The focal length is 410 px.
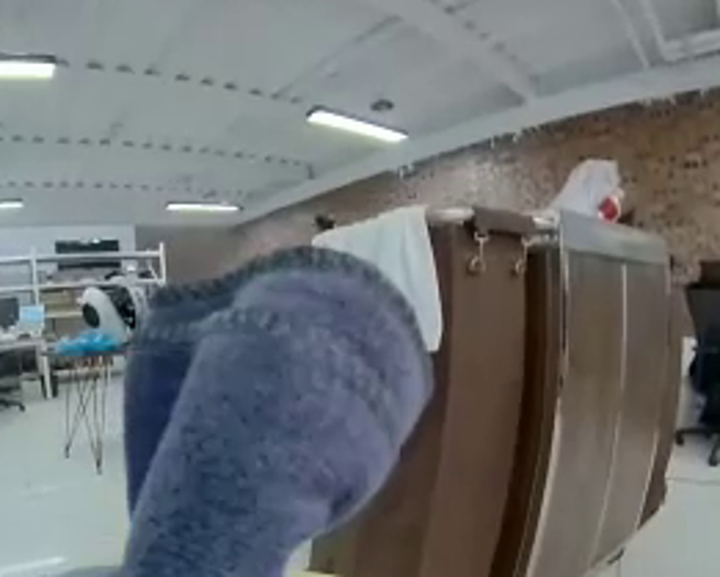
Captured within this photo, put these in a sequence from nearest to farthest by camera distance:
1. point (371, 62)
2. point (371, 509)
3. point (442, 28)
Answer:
point (371, 509), point (442, 28), point (371, 62)

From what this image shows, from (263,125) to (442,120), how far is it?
191.7cm

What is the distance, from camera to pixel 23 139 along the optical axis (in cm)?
320.0

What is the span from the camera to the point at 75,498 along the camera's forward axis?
1521 mm

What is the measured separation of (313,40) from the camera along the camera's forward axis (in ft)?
10.036

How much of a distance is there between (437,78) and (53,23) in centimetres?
313.1

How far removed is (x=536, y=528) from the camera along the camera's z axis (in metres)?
0.812

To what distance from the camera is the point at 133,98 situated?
10.546ft

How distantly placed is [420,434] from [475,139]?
4.305m

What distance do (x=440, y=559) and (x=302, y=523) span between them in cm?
79.7

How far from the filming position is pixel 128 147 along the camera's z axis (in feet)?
13.476

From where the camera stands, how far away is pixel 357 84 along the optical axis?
3.849 m

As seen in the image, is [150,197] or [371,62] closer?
[371,62]

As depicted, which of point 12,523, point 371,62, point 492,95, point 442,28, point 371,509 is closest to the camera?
point 371,509

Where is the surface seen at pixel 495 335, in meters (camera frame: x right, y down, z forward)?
(0.235, 0.076, 0.760)

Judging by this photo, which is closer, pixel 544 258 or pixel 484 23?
pixel 544 258

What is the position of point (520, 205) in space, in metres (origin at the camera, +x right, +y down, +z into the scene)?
(1.502, -0.772, 4.146)

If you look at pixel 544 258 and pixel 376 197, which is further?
pixel 376 197

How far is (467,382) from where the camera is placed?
711 mm

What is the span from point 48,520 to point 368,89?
4.187 m

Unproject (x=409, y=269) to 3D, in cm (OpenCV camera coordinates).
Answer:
(7.6, -3.0, 68.4)

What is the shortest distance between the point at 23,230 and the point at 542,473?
17.217ft

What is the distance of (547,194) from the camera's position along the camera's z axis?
397.2 cm
